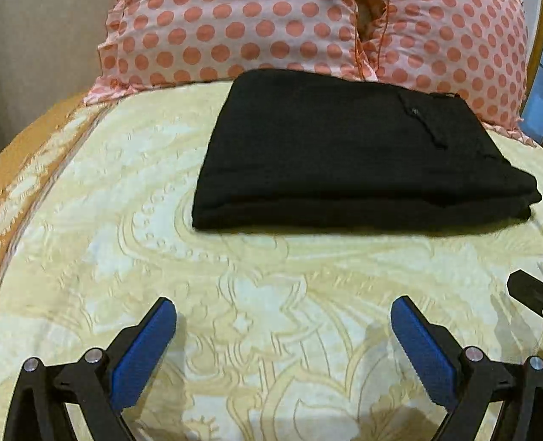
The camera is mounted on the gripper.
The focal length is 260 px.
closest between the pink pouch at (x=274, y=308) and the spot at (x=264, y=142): Not in view.
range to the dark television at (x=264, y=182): No dark television in this image.
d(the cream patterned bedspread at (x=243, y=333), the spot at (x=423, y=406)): 9.5 cm.
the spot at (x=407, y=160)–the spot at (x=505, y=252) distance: 11.7 cm.
